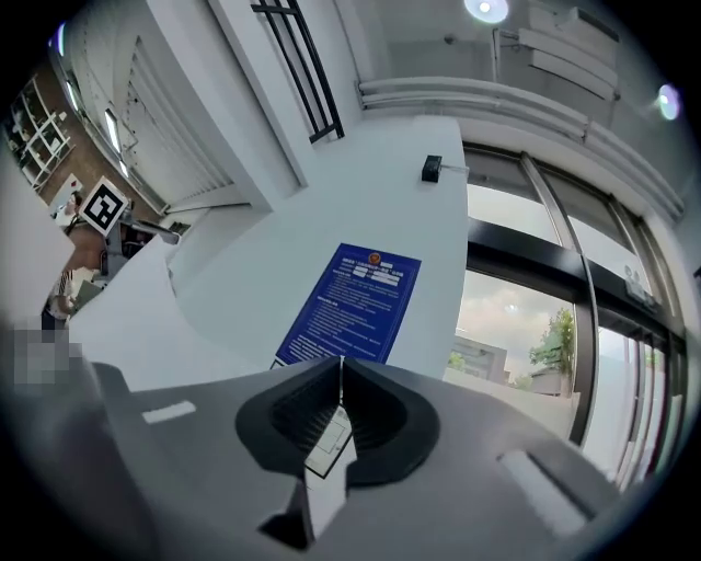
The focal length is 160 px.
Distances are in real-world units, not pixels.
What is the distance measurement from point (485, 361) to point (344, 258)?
30.89 inches

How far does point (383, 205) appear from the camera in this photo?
682 mm

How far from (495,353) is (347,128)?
251.3 centimetres

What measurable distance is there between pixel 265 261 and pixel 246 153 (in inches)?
24.02

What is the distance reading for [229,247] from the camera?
2.913 feet

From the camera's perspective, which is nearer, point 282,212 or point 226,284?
point 226,284

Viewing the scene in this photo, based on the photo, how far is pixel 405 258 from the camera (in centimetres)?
51.6

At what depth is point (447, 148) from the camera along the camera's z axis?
87.4cm

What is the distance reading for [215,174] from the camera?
127.4 centimetres

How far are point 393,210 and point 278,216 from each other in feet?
2.112

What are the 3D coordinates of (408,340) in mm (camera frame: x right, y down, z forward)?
(153, 160, 393)

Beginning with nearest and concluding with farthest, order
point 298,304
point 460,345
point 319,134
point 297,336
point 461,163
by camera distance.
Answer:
point 297,336 → point 298,304 → point 460,345 → point 461,163 → point 319,134

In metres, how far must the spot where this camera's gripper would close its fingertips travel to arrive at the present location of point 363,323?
0.348

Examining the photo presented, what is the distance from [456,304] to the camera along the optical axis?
405 millimetres

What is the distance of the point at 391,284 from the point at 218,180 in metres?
2.020

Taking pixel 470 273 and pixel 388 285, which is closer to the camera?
pixel 388 285

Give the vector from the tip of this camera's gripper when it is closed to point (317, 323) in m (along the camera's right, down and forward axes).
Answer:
(-0.085, 0.084, 0.371)

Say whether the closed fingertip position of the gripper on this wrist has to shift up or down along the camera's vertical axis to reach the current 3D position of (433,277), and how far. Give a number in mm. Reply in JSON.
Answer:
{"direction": "up", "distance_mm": 53}

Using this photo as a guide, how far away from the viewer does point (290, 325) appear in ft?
1.630

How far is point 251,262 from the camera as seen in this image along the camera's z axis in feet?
2.416

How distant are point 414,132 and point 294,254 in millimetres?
1571

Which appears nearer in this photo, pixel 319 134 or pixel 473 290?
pixel 473 290

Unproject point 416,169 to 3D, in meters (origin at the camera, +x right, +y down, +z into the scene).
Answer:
(0.385, -0.606, 0.790)

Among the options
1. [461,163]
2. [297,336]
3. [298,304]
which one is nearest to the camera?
[297,336]

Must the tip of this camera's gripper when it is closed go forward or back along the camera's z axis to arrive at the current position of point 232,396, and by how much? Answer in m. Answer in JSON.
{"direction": "back", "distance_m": 0.053}

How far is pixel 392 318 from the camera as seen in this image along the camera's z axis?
43.1 centimetres

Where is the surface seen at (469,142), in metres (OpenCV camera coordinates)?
(1.557, -1.728, 1.480)
